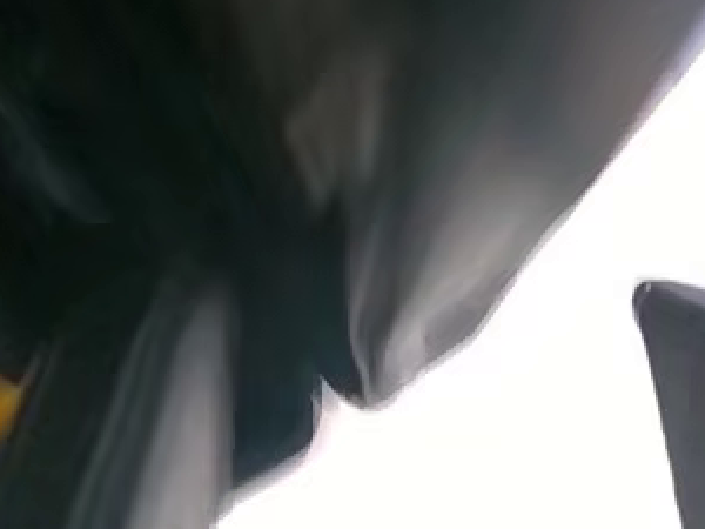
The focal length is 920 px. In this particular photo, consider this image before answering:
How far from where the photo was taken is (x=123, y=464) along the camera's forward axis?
5.9cm

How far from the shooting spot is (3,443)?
62 mm

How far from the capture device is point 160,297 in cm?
7.6

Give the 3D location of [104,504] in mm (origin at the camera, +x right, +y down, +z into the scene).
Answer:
(-15, 15, 56)

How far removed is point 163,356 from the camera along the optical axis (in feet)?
0.225

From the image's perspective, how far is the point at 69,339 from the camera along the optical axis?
7.1cm

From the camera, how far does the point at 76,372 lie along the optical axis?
6.7cm

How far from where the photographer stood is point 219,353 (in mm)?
84

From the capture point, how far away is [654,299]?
3.67 inches

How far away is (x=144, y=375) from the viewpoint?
66mm

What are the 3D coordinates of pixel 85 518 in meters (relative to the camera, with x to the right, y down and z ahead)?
(-0.016, 0.016, 0.055)

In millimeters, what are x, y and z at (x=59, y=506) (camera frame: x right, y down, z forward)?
(-18, 15, 56)
